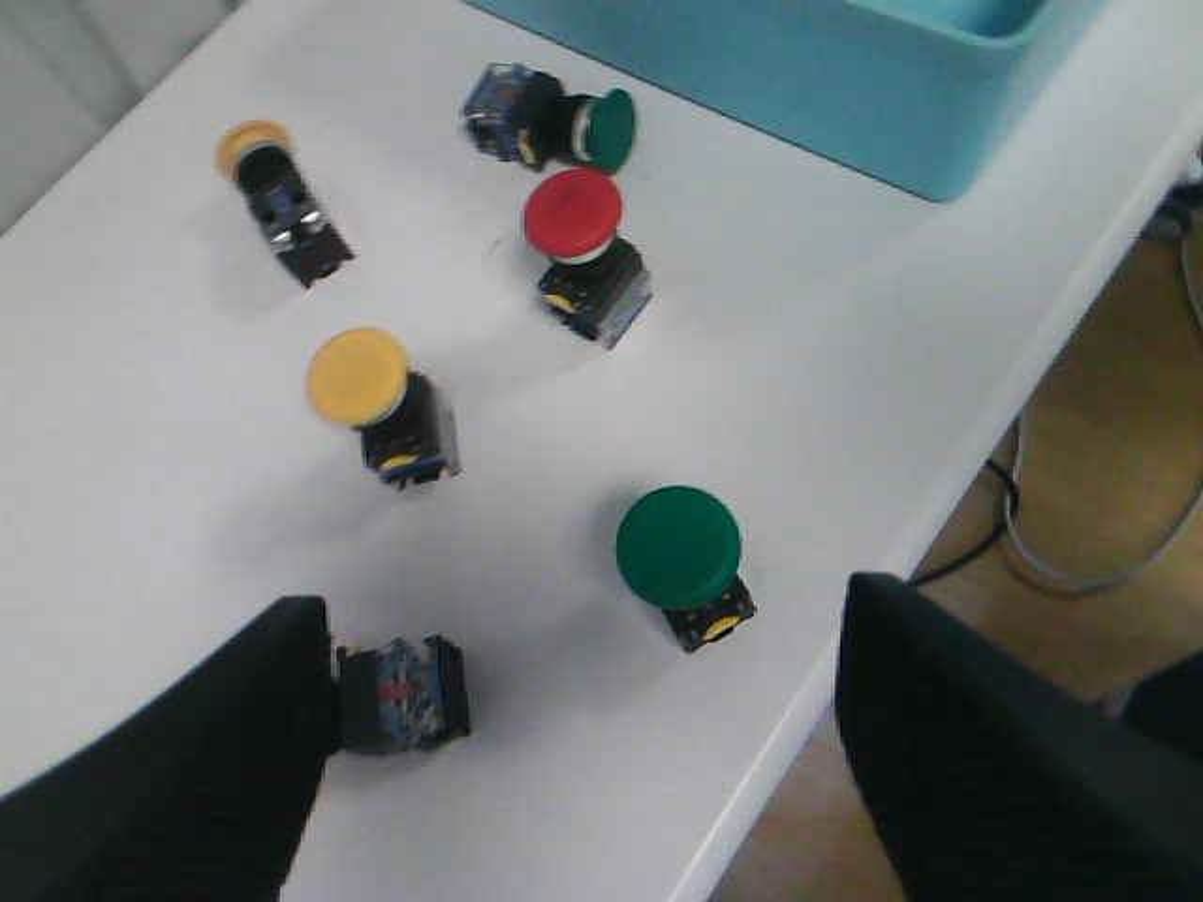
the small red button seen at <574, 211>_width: 3.8 centimeters
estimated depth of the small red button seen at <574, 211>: 34.1 centimeters
